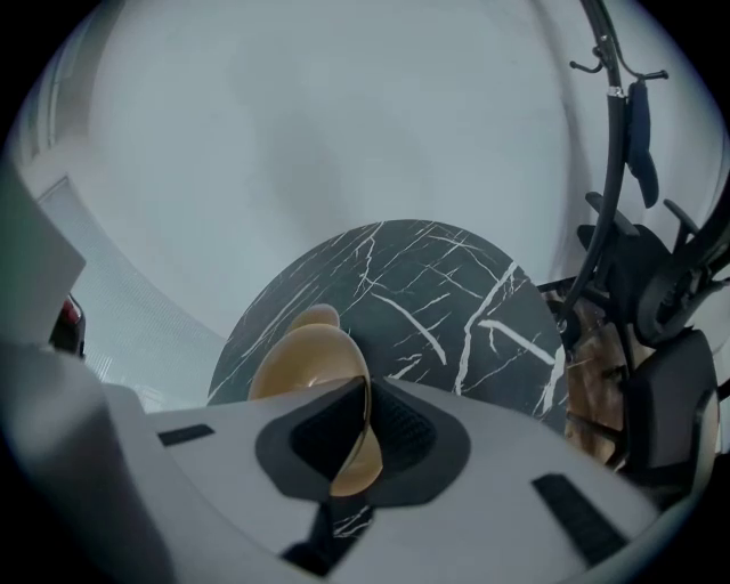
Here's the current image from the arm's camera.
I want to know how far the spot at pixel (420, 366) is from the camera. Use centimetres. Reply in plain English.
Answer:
The distance from the camera to the spot at pixel (420, 366) is 20.3 centimetres.
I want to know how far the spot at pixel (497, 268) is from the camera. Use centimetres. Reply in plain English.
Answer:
The distance from the camera to the spot at pixel (497, 268) is 23.7 centimetres.
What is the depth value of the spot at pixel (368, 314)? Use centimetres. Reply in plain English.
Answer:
The camera is separated from the spot at pixel (368, 314) by 29.9 centimetres.
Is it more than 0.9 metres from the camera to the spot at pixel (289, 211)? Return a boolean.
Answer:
False
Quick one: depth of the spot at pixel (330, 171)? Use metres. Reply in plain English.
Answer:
In this image, the depth of the spot at pixel (330, 171) is roughly 0.496 metres.
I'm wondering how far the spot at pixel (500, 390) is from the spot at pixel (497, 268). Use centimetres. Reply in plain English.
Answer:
The actual distance between the spot at pixel (497, 268) and the spot at pixel (500, 390) is close to 18.5 centimetres.
